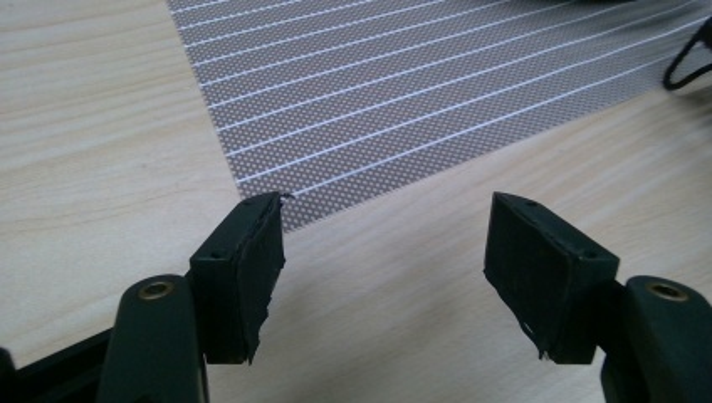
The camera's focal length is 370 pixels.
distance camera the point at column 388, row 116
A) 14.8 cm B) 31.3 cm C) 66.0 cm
A
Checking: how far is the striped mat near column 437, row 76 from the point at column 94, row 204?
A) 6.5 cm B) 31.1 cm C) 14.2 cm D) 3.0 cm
C
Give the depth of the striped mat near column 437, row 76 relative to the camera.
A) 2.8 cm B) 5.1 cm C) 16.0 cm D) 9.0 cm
C
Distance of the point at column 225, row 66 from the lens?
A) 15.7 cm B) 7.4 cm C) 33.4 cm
A
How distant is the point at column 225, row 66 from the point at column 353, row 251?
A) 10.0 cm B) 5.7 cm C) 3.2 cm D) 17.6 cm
A
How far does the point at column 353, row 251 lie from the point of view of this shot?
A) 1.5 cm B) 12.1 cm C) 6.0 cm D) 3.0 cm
B
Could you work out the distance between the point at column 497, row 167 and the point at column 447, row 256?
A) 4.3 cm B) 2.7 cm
A
